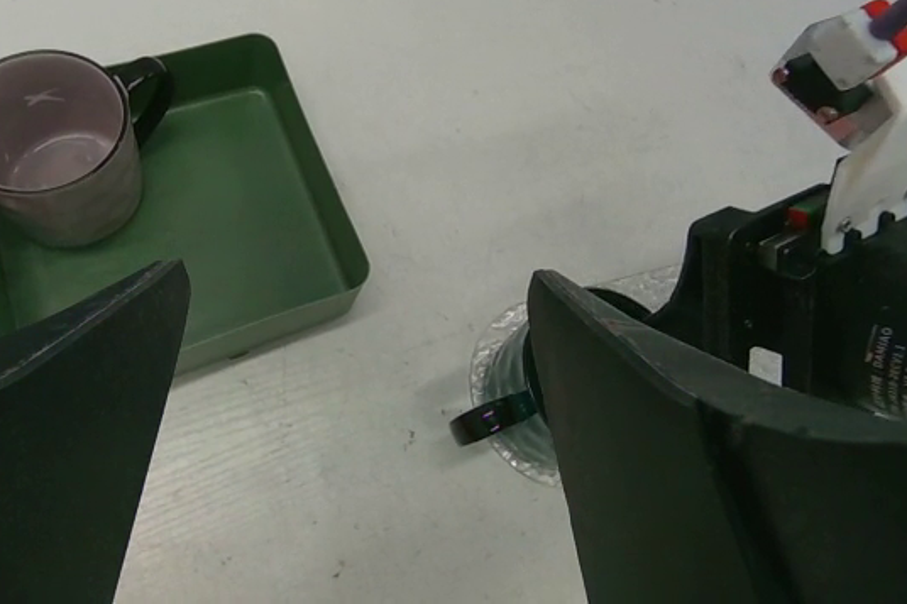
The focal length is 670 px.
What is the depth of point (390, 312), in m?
0.423
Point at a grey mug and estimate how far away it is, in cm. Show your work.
Pixel: (48, 137)
Edge pixels: (50, 244), (64, 53)
Span in pixels = √((64 - 50)² + (244 - 53)²) = 192 px
Actual span ≈ 10.8 cm
Depth = focal length × actual span / span in pixels = 670 × 10.8 / 192 = 37.7 cm
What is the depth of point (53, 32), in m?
0.469
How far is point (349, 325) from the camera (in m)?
0.415
